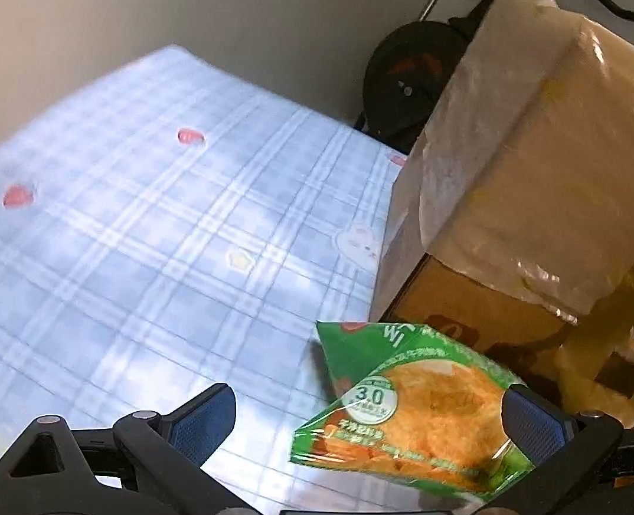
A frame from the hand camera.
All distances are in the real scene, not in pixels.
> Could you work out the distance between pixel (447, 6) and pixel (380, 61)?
It's about 11.9in.
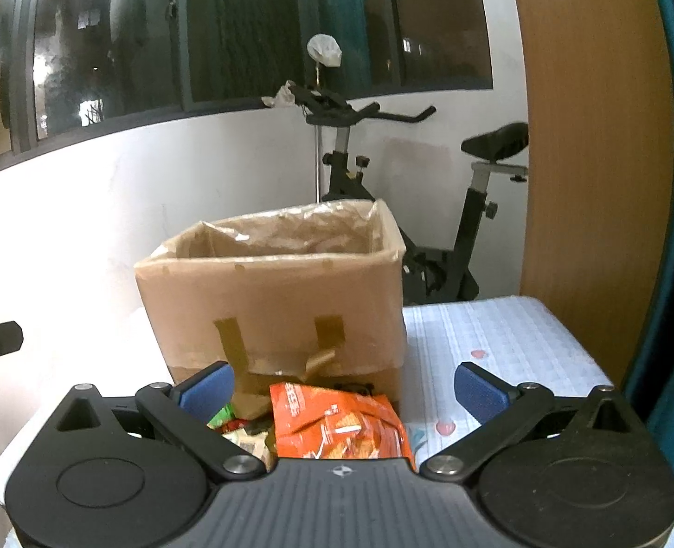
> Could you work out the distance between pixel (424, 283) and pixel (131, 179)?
It's about 42.3in.
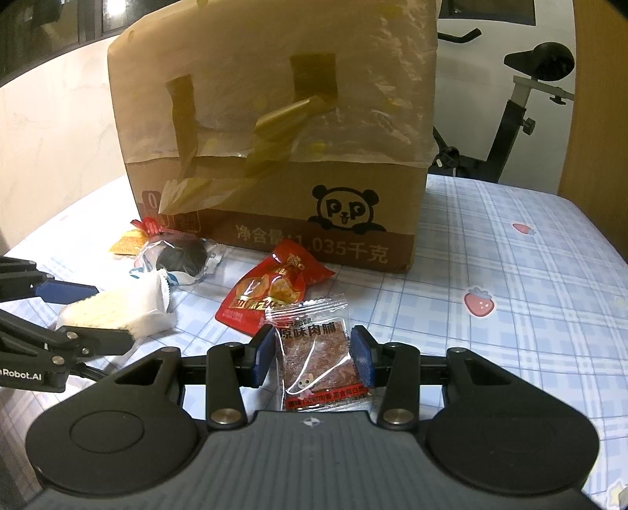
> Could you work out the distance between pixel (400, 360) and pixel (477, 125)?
It's about 46.7in.
